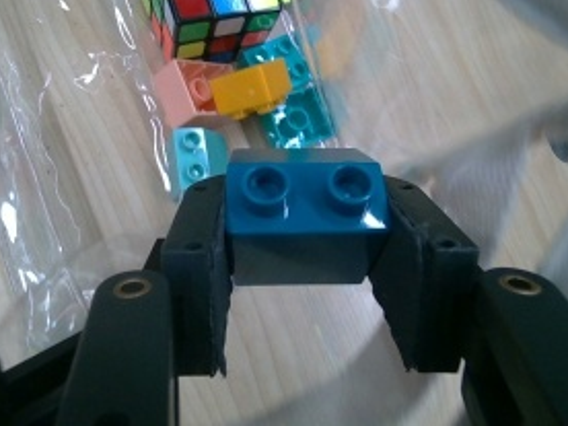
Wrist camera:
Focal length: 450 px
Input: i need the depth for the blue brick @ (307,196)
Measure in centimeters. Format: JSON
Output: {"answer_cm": 8.4}
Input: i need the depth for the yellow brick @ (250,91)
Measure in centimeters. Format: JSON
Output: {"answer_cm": 22.6}
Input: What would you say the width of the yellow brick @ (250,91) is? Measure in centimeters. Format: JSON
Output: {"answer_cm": 2.3}
